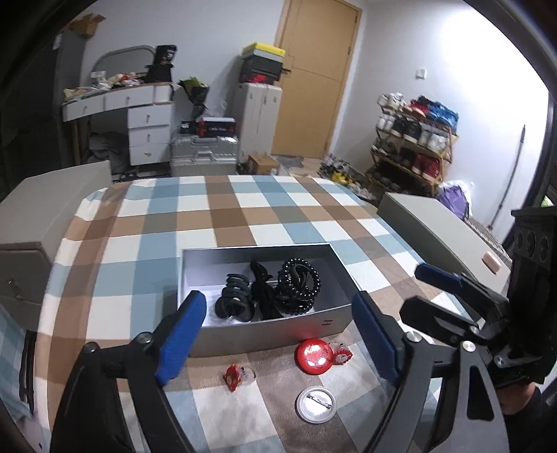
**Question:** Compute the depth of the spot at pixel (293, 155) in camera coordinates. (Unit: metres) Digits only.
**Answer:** 2.342

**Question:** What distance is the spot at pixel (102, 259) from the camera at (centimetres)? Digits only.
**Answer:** 24.3

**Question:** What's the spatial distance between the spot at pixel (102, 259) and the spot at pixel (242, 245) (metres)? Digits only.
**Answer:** 0.232

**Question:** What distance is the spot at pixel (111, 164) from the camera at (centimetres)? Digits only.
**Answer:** 127.3

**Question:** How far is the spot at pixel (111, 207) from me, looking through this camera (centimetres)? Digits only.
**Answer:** 34.1

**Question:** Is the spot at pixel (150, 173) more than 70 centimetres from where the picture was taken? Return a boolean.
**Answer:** true

